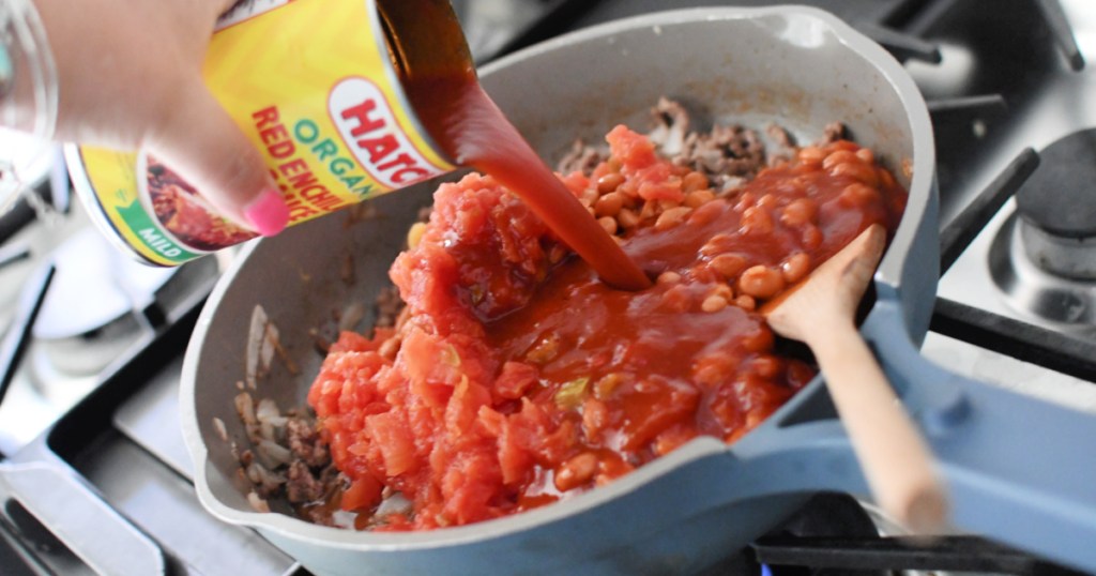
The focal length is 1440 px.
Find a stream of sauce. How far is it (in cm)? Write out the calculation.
Position in the image: (516, 169)
Opposite edges: (413, 79), (643, 287)
Apparent size = √((643 - 413)² + (287 - 79)²) = 310 px
Real size ≈ 11.8 cm
Distance = focal length × real size / apparent size = 1440 × 11.8 / 310 = 54.8 cm
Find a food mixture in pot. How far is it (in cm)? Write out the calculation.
Position in the image: (567, 337)
Opposite edges: (261, 496), (874, 162)
Apparent size = √((874 - 261)² + (496 - 162)²) = 698 px
Real size ≈ 27.7 cm
Distance = focal length × real size / apparent size = 1440 × 27.7 / 698 = 57.1 cm
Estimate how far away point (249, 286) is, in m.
0.646
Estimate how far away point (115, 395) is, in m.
0.681
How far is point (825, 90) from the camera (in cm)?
63.5
